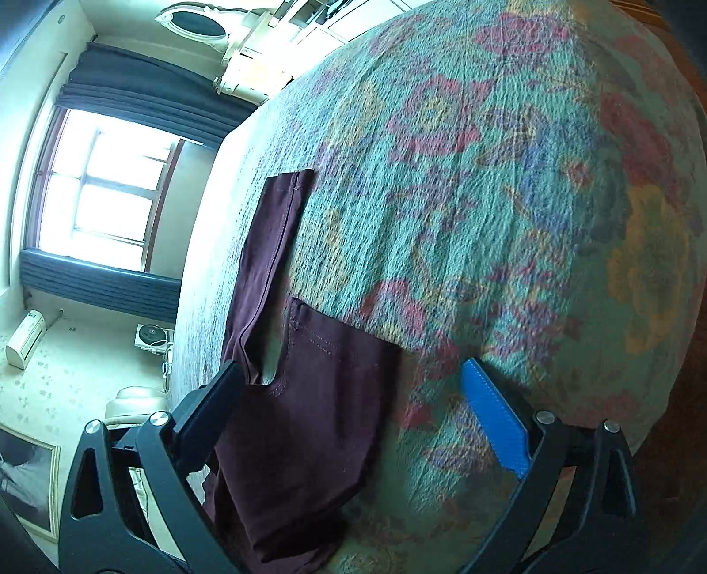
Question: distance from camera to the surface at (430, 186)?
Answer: Somewhere near 13.6 centimetres.

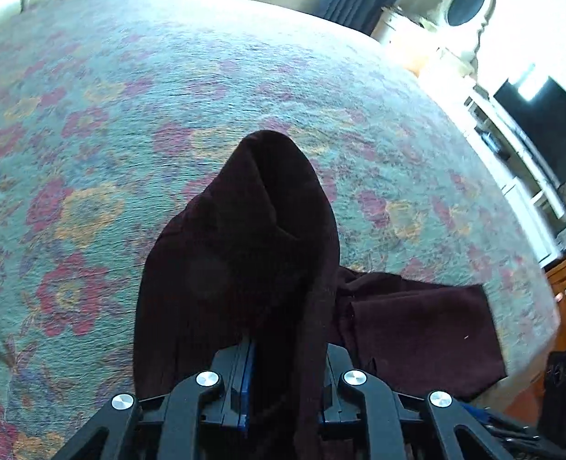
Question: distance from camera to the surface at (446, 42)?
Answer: Somewhere near 173.2 centimetres.

